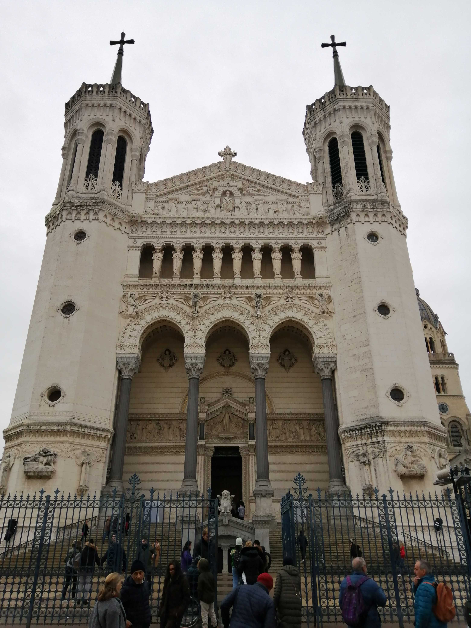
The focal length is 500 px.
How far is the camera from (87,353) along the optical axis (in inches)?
842

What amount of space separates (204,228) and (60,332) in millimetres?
8896

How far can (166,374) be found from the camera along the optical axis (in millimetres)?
24922

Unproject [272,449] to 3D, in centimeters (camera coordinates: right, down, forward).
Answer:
(173, 633, 2317)

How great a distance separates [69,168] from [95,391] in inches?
501

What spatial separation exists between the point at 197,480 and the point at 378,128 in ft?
68.4

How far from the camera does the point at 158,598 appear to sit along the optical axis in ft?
34.1

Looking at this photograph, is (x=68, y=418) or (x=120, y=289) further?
(x=120, y=289)

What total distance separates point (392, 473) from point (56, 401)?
13618 mm

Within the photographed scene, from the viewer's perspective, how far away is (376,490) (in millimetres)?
12984

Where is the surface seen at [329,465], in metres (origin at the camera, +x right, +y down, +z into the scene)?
(3.98, 6.41, 20.95)

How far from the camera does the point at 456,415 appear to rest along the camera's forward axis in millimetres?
55094

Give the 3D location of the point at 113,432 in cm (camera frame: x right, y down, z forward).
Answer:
(-522, 507, 2117)

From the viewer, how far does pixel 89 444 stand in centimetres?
2008

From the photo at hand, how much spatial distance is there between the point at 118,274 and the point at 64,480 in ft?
32.1

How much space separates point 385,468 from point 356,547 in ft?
29.0

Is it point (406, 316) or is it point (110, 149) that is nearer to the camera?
point (406, 316)

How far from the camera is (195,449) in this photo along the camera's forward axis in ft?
69.4

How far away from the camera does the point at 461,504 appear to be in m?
11.7

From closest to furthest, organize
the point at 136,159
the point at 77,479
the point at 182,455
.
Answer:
the point at 77,479 → the point at 182,455 → the point at 136,159

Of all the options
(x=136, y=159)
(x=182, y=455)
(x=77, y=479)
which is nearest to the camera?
(x=77, y=479)

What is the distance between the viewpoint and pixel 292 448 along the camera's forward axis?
2322 cm
